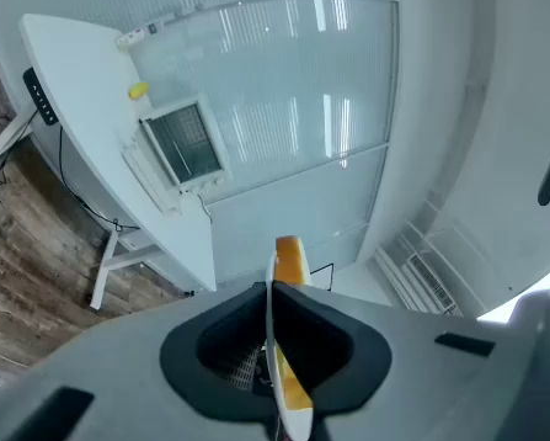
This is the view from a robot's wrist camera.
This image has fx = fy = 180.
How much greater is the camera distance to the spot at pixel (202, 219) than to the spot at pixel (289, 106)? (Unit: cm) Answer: The spot at pixel (202, 219) sits 15.5 centimetres further back.
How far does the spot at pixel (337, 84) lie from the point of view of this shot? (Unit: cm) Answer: That's 95.8 centimetres.
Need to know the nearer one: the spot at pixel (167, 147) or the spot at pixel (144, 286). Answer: The spot at pixel (167, 147) is in front.
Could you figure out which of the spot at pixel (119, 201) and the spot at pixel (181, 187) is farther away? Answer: The spot at pixel (181, 187) is more distant.
